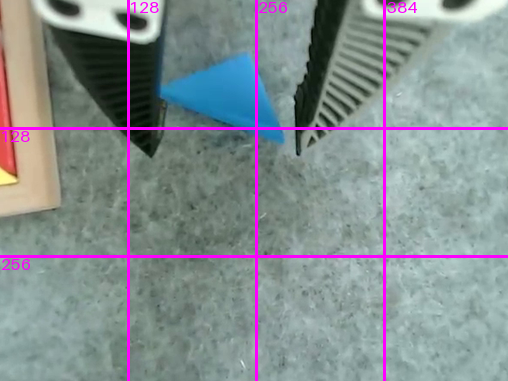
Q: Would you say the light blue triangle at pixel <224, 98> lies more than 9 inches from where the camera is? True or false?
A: False.
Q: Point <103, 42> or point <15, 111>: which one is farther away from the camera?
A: Point <15, 111>.
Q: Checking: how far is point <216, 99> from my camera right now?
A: Roughly 5.2 inches.
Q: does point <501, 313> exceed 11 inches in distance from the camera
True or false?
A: False.
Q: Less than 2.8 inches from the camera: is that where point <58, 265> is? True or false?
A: False.
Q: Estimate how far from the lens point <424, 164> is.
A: Roughly 5.2 inches.
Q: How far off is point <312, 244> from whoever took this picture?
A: Roughly 5.3 inches.
